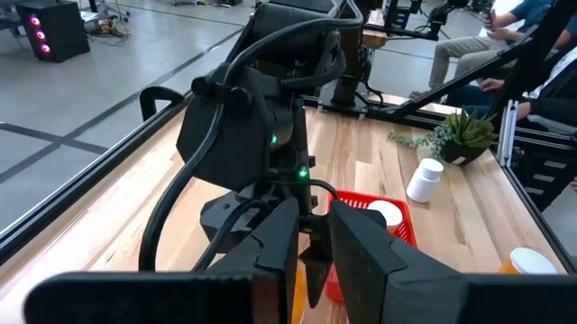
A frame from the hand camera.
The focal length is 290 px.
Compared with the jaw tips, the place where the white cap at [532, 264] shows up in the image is lower.
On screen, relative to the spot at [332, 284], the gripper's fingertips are higher.
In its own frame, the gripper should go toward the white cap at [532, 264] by 11 in right and 7 in down.
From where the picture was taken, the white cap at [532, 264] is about 14 in away.
